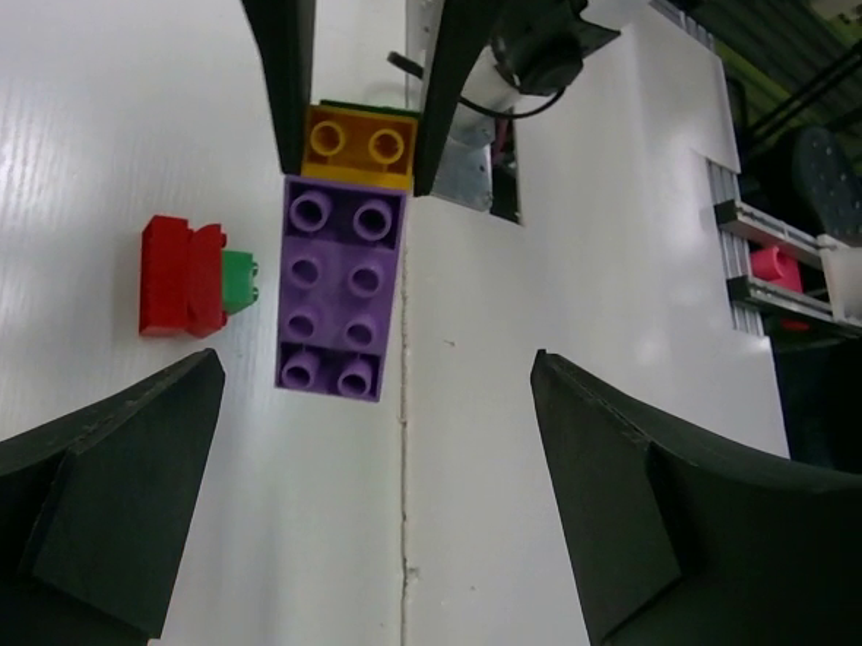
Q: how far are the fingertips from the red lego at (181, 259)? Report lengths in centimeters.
The fingertips are 21.0 centimeters from the red lego at (181, 259).
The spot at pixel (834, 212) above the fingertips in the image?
Yes.
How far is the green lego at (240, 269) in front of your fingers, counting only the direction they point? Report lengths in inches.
About 5.9 inches.
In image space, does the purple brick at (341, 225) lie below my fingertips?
No.
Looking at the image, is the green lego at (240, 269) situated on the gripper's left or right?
Should be left.
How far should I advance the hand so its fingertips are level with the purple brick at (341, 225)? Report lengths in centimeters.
About 2.9 centimeters, forward only.
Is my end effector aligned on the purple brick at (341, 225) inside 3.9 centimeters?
yes
